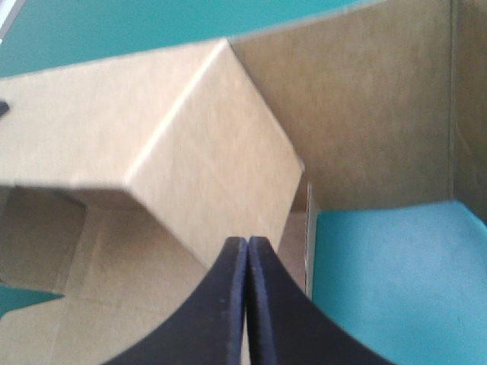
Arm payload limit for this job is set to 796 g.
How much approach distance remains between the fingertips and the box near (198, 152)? 3.0 inches.
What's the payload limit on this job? The payload limit is 796 g.
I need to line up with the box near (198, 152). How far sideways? Left: 0.9 inches.
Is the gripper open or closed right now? It looks closed, with the dark fingertips together.
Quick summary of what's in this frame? A close-up of brown cardboard with angled panels, like an open box, against a teal surface, with dark gripper fingertips at the bottom edge.
